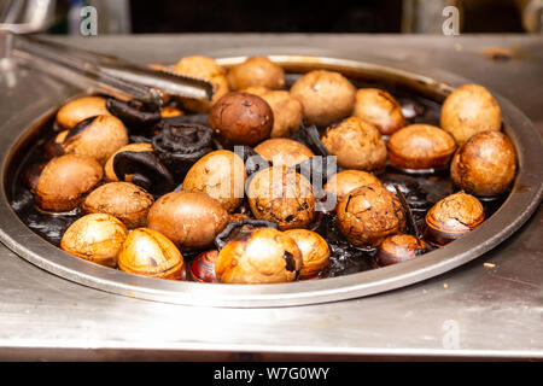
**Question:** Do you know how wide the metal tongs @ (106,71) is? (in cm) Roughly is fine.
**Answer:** I'd put it at 3 cm.

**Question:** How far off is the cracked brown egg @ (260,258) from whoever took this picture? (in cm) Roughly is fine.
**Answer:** The camera is 54 cm from the cracked brown egg @ (260,258).

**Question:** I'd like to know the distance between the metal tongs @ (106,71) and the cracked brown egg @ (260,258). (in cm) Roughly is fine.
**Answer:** It's about 29 cm.

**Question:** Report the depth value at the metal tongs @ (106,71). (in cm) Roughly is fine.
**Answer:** 76 cm.

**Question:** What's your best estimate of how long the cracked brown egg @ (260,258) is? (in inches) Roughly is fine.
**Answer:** Around 2 in, longest side.

